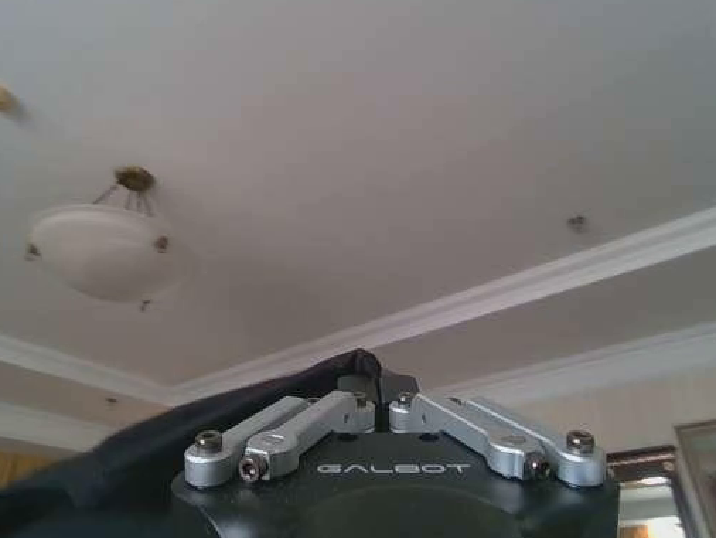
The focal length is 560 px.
What's the depth to pixel (699, 247), in metres? Round it. Just the number. Answer: 2.2
From this vantage point, how far off is pixel (675, 360), in metres? Round it. Just the number. Answer: 2.9
Check whether the distance from the camera to pixel (498, 300) exceeds 3.6 meters. Answer: No.
distance from camera to pixel (696, 365), in metres? Round it. Just the number. Answer: 2.9
Estimate the distance between the camera and pixel (411, 330). In metres, please. Round it. Just the number. Answer: 3.0
Tell me the distance from the viewpoint to pixel (713, 343). In metres, please. Round it. Just the number. Answer: 2.8
How far would I have to move to get from pixel (696, 365) to pixel (675, 360) in a straight line, in metres? Round it. Just the number. Answer: 0.1
